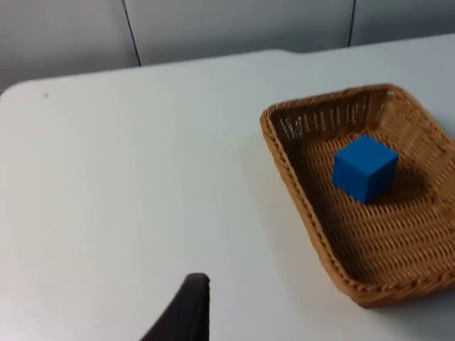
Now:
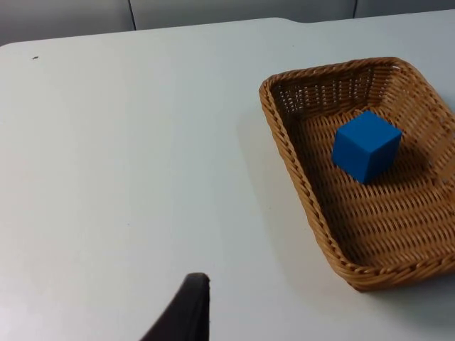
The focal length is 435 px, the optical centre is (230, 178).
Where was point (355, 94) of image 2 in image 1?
[353, 119]
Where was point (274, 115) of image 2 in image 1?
[275, 142]
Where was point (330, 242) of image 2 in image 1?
[333, 261]
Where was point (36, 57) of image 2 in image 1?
[46, 94]
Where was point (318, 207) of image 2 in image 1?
[320, 227]
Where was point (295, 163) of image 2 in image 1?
[297, 187]
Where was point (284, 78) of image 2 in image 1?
[283, 107]
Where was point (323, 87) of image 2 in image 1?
[322, 114]
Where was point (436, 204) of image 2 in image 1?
[436, 222]
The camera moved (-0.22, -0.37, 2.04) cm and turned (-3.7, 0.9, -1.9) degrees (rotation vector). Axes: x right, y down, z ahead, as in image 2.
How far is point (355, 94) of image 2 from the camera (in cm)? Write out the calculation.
Same point in image 1: (353, 119)
Lens distortion: small
Without the rotation = (353, 119) rotated by (3.7, -0.9, 1.9) degrees = (349, 94)
Disparity in x = 349 - 355 = -6 px, too small to triangulate
Depth by eye ≈ 57.8 cm
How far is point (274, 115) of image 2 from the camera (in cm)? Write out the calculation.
Same point in image 1: (275, 142)
Lens distortion: small
Without the rotation = (275, 142) rotated by (3.7, -0.9, 1.9) degrees = (270, 115)
Disparity in x = 270 - 274 = -4 px, too small to triangulate
Depth by eye ≈ 50.2 cm
